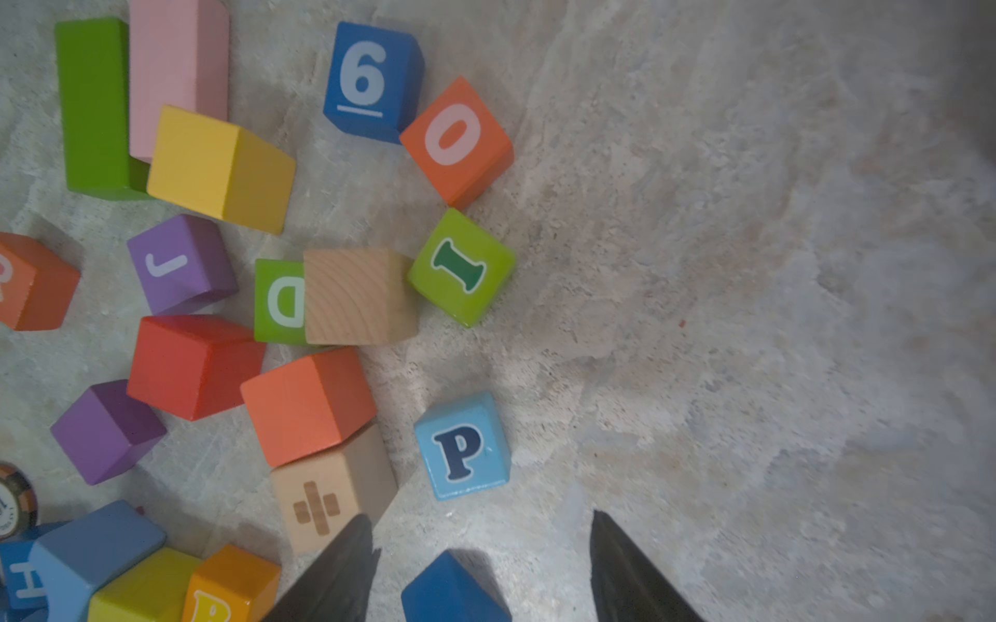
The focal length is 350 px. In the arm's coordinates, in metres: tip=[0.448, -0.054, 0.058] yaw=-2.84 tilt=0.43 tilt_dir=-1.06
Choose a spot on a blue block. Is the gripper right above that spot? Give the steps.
Blue block: pixel (378, 63)
Spot straight below the gripper: (493, 474)
Error right in the image ≈ -0.039 m
Error up in the image ≈ 0.133 m
Image right, in the arm's axes = (cos(yaw), sin(yaw)) = (cos(-2.84), sin(-2.84)) = (-0.955, -0.297)
Image up, in the arm's axes = (-sin(yaw), cos(yaw)) = (0.297, -0.955)
Move = error right × image right + error up × image up = -0.039 × (-0.955, -0.297) + 0.133 × (0.297, -0.955) = (0.077, -0.115) m
New position = tip + move = (0.448, -0.054) + (0.077, -0.115) = (0.525, -0.169) m
Length of the move = √(0.077² + (-0.115)²) = 0.138 m
Lined up (within 0.02 m)? 0.138 ≥ 0.02, so no
